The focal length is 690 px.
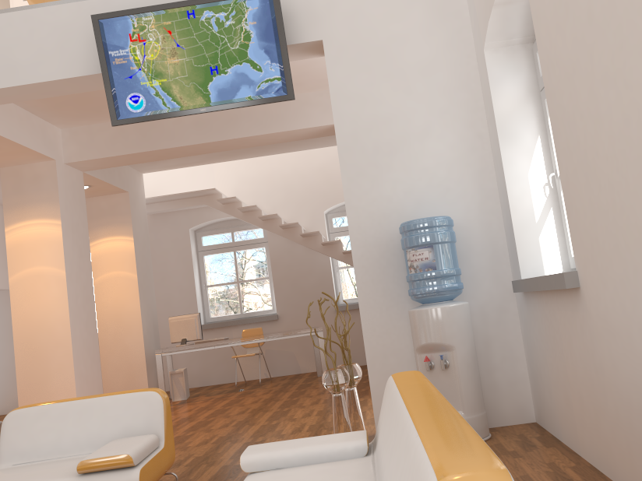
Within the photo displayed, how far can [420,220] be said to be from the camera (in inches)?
181

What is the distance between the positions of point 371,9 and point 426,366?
8.78 feet

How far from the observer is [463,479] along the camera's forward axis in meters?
1.22

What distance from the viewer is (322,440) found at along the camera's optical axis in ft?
9.65

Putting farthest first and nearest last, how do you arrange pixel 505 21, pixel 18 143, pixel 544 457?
pixel 18 143
pixel 505 21
pixel 544 457

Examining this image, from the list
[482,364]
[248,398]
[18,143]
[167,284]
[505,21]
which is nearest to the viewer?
[505,21]

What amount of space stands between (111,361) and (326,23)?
20.7ft

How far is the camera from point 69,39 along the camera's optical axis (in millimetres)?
5373

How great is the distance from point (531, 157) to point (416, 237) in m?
0.98

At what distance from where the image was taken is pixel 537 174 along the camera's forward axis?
4.68 metres

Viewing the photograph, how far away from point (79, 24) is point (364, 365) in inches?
292

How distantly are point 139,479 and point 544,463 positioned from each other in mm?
2095

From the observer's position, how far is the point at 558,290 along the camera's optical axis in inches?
146

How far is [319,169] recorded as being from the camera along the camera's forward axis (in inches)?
458

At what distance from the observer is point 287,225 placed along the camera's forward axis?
10.5 m

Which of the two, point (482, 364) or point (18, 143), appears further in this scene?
point (18, 143)

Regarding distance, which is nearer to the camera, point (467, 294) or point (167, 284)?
point (467, 294)

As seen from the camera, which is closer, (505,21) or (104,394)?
(104,394)

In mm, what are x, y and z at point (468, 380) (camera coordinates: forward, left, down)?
(4470, -957, 906)

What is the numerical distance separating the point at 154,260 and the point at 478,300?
7844 millimetres

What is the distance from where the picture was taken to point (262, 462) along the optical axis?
285 centimetres

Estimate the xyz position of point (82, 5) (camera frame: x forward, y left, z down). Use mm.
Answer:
(5389, 1848, -1832)

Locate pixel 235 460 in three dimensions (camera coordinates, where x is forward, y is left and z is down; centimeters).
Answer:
(499, 61, 157)
